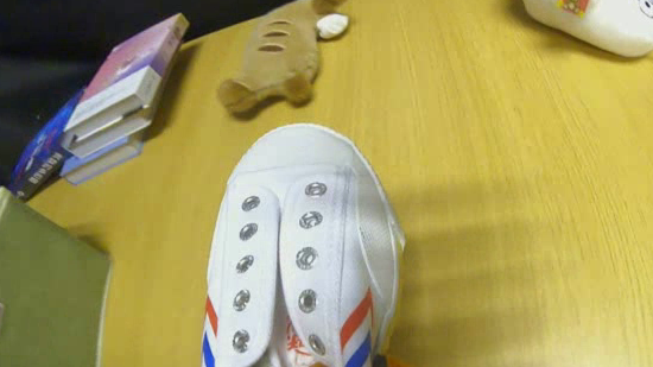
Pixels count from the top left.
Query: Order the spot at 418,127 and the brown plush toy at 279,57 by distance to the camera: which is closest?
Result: Between the brown plush toy at 279,57 and the spot at 418,127, the nearer to the camera turns out to be the spot at 418,127.
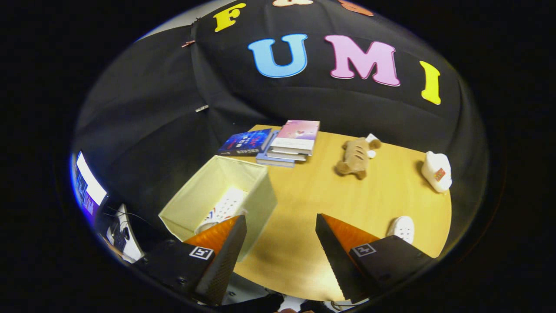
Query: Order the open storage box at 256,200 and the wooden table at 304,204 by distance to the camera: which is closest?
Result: Between the wooden table at 304,204 and the open storage box at 256,200, the nearer to the camera turns out to be the open storage box.
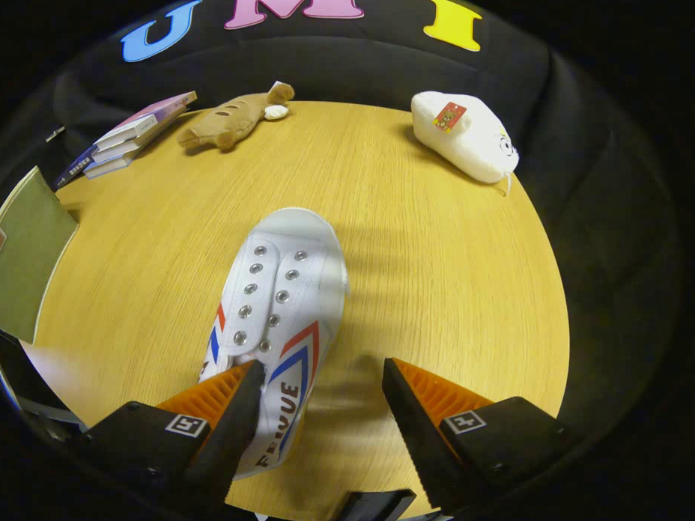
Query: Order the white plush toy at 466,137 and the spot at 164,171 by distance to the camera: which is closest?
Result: Between the spot at 164,171 and the white plush toy at 466,137, the nearer to the camera turns out to be the white plush toy at 466,137.
